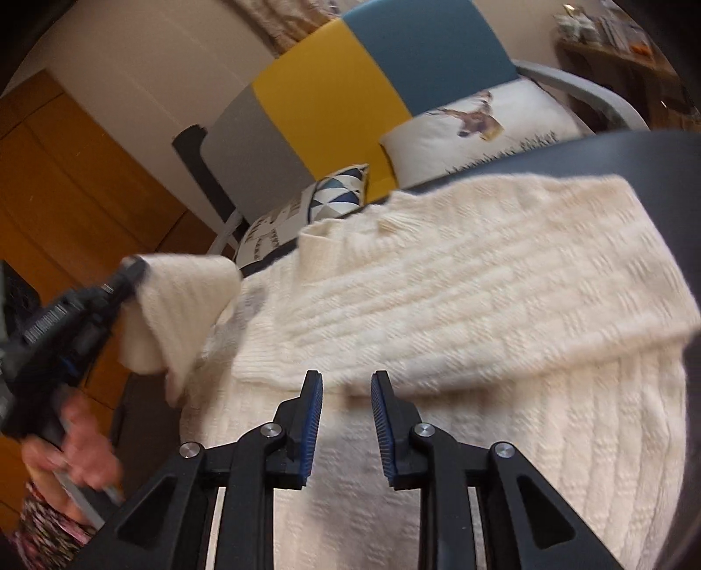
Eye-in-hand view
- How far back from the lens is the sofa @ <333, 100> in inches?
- roughly 24.9 inches
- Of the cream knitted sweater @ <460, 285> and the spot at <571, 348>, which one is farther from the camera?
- the cream knitted sweater @ <460, 285>
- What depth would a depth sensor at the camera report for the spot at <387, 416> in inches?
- roughly 3.6 inches
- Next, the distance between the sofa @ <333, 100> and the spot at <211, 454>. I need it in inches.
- roughly 34.1 inches
